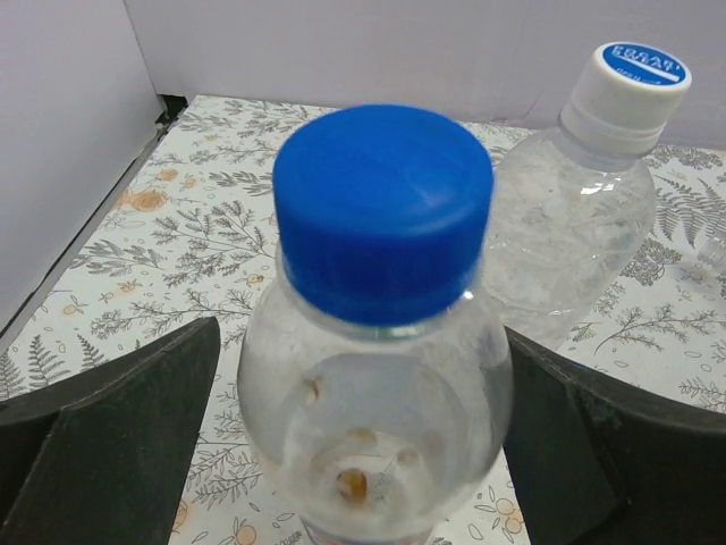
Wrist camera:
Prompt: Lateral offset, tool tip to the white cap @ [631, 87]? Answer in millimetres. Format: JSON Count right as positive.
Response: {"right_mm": 82}

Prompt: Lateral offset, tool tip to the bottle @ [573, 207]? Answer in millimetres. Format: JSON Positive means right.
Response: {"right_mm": 78}

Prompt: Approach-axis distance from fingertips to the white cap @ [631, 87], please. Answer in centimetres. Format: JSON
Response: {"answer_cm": 4.2}

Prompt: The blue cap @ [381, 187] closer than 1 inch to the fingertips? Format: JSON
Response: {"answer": false}

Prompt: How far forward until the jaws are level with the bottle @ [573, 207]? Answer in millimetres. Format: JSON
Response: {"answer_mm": 37}

